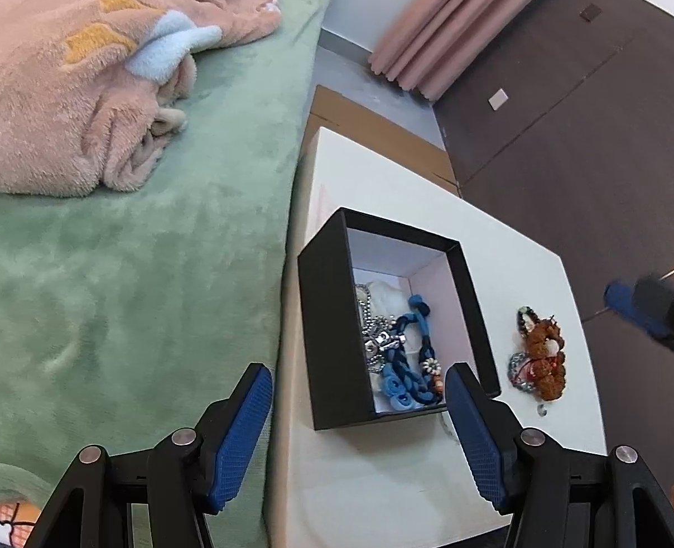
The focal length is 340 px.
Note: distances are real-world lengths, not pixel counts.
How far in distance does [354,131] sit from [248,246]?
3.593 ft

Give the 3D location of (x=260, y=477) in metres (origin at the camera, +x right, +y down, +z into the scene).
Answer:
(-0.043, 0.110, 0.160)

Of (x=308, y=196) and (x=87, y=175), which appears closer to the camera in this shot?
(x=87, y=175)

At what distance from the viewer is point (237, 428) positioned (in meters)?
0.08

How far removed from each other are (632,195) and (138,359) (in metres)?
1.03

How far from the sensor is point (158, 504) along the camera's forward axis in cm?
5.1

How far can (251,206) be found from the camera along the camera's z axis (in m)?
0.24

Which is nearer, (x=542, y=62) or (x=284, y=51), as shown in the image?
(x=284, y=51)

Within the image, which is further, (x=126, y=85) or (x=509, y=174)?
(x=509, y=174)

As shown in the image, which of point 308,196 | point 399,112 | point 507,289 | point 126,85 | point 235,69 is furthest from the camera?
point 399,112

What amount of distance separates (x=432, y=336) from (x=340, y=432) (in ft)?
0.33

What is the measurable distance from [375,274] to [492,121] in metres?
1.32

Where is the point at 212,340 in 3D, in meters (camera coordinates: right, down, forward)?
(-0.071, 0.038, 0.185)

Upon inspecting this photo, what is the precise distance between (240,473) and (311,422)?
110mm

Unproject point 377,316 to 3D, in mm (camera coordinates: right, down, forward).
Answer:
(28, 30, 236)

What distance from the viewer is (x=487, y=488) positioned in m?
0.07

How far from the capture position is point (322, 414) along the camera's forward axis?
0.18 meters

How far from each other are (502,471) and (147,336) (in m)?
0.17

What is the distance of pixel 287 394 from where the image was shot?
0.19 meters

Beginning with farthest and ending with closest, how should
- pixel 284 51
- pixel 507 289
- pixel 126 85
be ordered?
pixel 284 51 > pixel 507 289 > pixel 126 85

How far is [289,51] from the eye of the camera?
40.3 centimetres

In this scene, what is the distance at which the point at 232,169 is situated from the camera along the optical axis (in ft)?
0.82

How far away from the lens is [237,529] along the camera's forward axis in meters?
0.14
